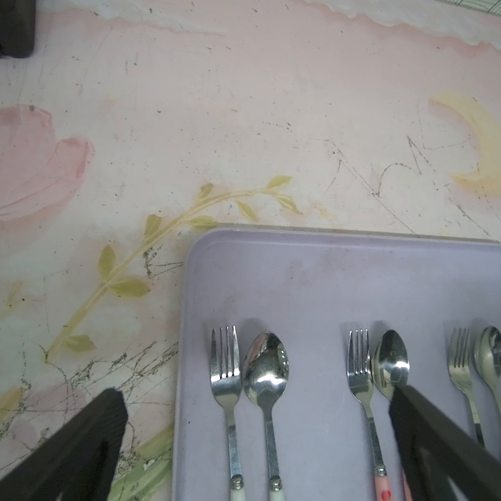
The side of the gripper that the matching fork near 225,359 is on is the left.
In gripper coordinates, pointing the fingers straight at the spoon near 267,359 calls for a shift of 6 mm right and 80 mm down.
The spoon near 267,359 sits 121 mm from the gripper's fingertips.
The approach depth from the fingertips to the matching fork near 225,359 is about 98 mm.
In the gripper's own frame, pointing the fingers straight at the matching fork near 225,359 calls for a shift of 26 mm left and 88 mm down.
